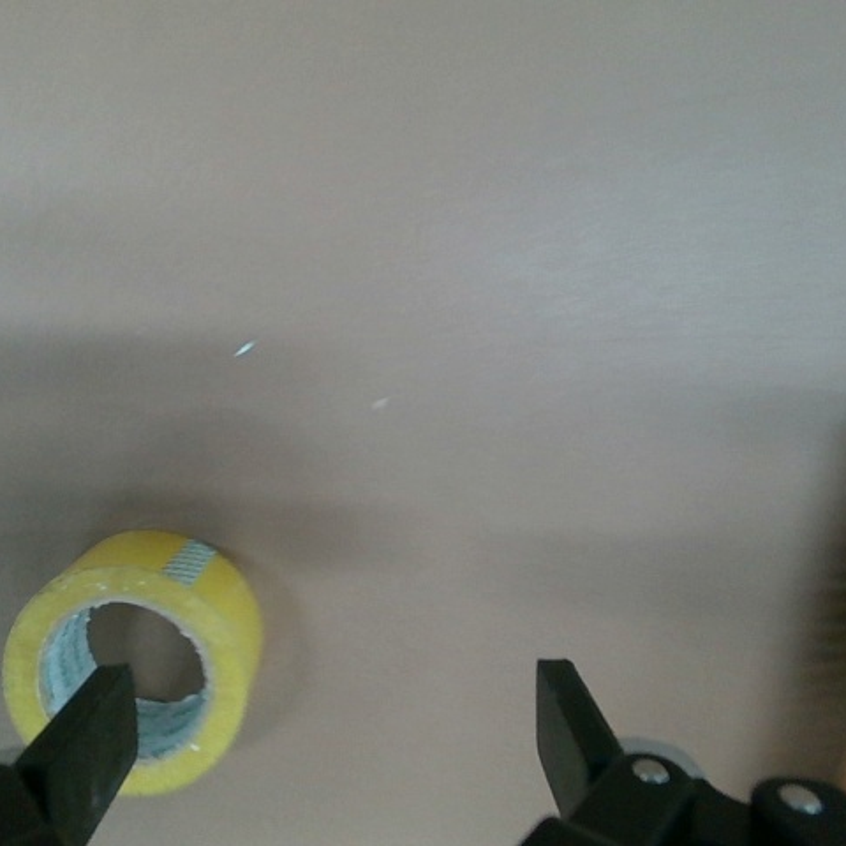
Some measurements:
The gap from the gripper tips to the tape is around 138 millimeters.
